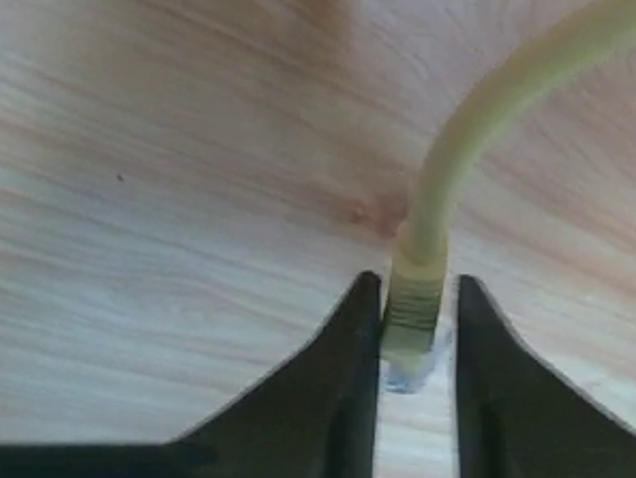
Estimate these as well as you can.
Could you tell me how far apart the yellow plug located at (414, 303) and point (577, 200) really are? (Unit: cm) My estimate is 5.1 cm.
What's the distance to the yellow plug located at (414, 303) from the camera position? (Unit: cm) Roughly 13.7 cm.
Give me the range from the camera to point (478, 226). (Unit: cm) Its depth is about 16.6 cm.
what depth is point (577, 200) at
(Unit: cm) Estimated at 16.7 cm.
From where this photo was taken, how far away is point (384, 26)? (Unit: cm) Depth: 13.4 cm.
What depth would a depth sensor at the camera report for point (255, 61)? (Unit: cm) 13.4 cm or so.
Tell me the distance from the camera to point (510, 118). (Unit: cm) About 14.8 cm.
